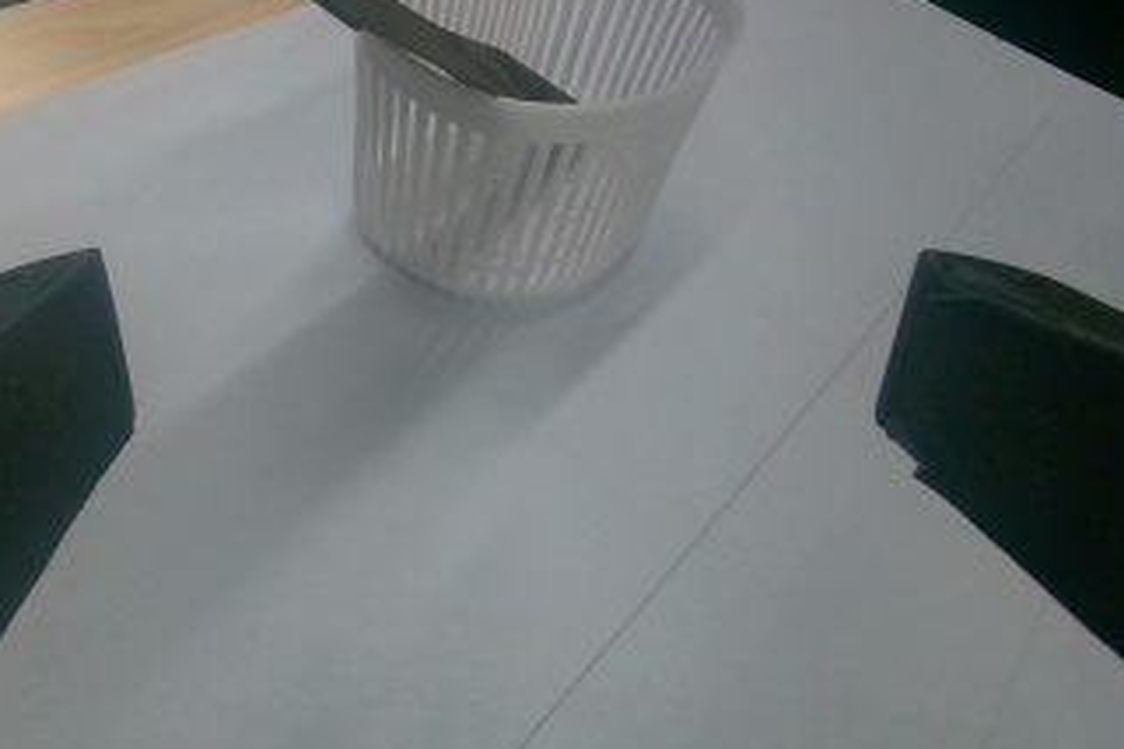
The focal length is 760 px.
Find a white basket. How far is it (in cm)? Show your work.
Position in the image: (502, 187)
Opposite edges: (358, 113), (695, 113)
Span in pixels = 695 - 358 = 337 px
Real span ≈ 10.4 cm
Distance from the camera = focal length * real span / span in pixels = 760 * 10.4 / 337 = 23.5 cm
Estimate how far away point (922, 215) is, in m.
0.356
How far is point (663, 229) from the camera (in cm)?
32.3
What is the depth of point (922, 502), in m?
0.259
